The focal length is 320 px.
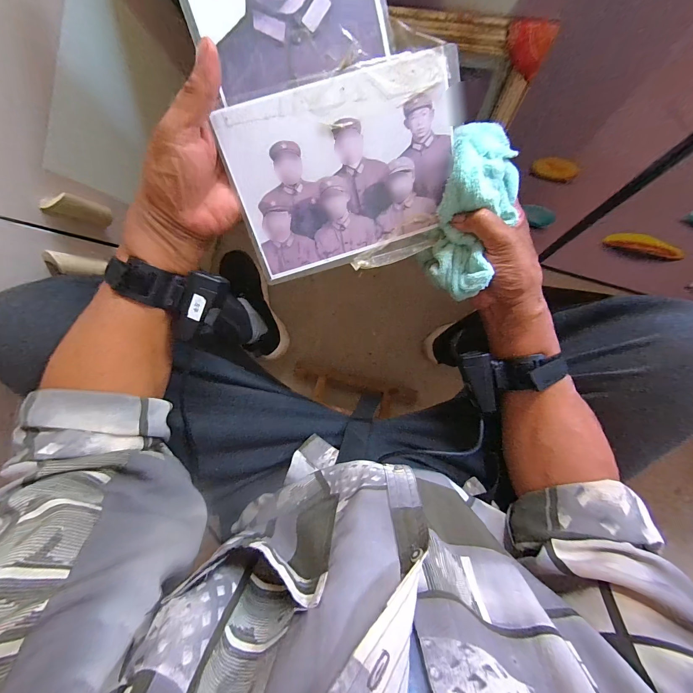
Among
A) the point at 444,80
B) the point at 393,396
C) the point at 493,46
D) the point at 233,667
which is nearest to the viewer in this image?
the point at 233,667

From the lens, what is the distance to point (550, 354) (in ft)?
1.100

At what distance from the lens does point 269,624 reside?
8.67 inches

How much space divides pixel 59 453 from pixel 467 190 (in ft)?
1.379

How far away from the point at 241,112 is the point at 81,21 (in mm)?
304

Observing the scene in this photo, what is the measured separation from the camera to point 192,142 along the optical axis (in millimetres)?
253

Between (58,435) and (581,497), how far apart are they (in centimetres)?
47.4

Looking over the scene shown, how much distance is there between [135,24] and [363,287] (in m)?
0.623

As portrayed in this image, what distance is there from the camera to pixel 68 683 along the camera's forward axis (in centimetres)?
15.9

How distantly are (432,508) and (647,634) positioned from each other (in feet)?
0.530

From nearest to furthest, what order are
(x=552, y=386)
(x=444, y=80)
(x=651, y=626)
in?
(x=651, y=626) < (x=444, y=80) < (x=552, y=386)

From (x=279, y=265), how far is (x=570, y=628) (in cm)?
39.2

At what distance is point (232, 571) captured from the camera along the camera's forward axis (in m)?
0.237

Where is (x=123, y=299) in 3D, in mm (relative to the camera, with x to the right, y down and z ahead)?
(-203, -43, 287)

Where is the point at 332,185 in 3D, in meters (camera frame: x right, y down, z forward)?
(-0.014, -0.155, 0.304)

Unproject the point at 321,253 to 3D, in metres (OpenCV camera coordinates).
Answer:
(-0.027, -0.098, 0.332)

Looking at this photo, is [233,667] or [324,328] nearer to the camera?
[233,667]

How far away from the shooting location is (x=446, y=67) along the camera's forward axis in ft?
0.918

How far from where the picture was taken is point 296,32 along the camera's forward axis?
0.260 metres

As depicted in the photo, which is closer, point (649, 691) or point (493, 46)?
point (649, 691)

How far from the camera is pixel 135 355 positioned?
0.970 ft

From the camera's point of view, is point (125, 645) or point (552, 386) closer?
point (125, 645)

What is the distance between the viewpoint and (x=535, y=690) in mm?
187
